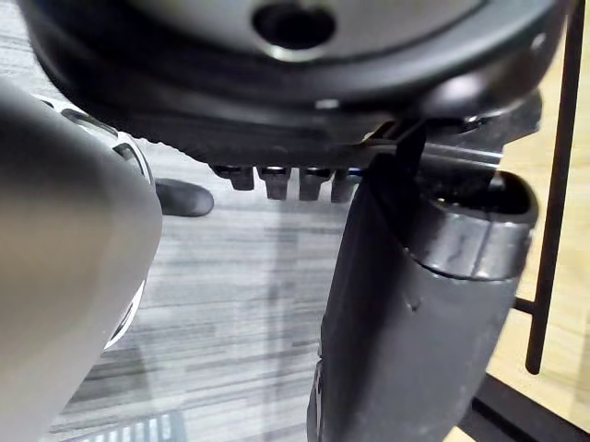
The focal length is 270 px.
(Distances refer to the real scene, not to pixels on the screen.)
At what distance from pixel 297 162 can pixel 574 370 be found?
40.3 centimetres

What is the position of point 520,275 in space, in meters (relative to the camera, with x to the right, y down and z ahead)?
(0.039, 0.007, 0.050)

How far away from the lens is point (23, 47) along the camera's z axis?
46.9cm

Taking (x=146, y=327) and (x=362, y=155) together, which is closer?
(x=362, y=155)

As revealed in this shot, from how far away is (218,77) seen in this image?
0.140 feet

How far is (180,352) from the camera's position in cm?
64.0

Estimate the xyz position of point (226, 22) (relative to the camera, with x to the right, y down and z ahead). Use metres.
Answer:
(-0.011, -0.028, 0.037)

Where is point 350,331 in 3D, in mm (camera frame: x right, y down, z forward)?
(10, 22, 63)

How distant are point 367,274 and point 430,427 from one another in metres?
0.04

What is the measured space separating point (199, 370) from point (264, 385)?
0.570 ft

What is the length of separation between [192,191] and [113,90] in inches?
22.40

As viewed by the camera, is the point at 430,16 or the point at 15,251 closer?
the point at 430,16

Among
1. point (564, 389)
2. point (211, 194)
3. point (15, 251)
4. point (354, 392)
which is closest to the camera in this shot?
point (354, 392)

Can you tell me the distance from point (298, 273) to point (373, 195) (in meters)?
0.65

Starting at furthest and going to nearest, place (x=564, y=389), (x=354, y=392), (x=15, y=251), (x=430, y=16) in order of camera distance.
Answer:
(x=564, y=389)
(x=15, y=251)
(x=354, y=392)
(x=430, y=16)

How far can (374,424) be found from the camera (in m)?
0.06

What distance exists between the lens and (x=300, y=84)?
0.141ft

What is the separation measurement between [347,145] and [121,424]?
2.760ft

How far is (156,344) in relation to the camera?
2.029 ft

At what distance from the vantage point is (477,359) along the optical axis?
0.177 ft

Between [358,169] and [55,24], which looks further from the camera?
[358,169]

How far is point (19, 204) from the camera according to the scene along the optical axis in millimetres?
117

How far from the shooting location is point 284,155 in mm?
68
